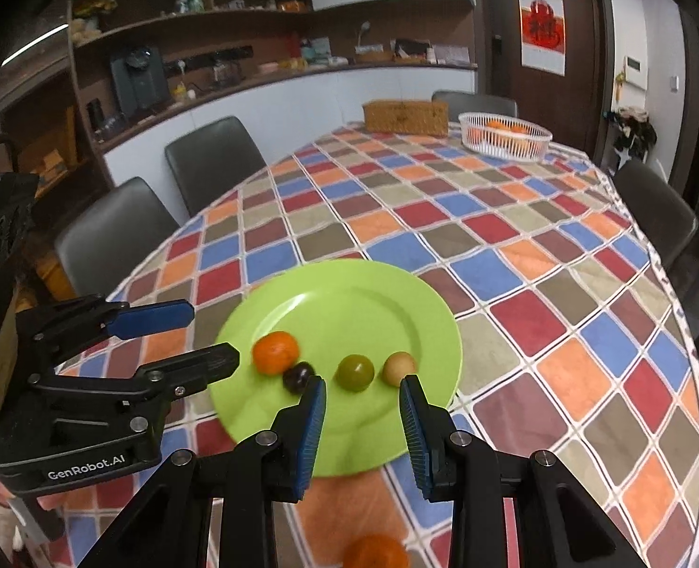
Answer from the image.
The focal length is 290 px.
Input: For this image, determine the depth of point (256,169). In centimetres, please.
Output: 108.2 cm.
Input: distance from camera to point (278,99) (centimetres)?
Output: 122.9 cm.
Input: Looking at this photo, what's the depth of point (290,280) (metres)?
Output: 0.309 m.
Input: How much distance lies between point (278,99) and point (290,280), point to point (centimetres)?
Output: 134.8 cm.
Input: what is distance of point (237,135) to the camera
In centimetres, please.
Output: 100.0 cm.
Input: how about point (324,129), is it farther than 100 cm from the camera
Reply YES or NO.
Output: YES.
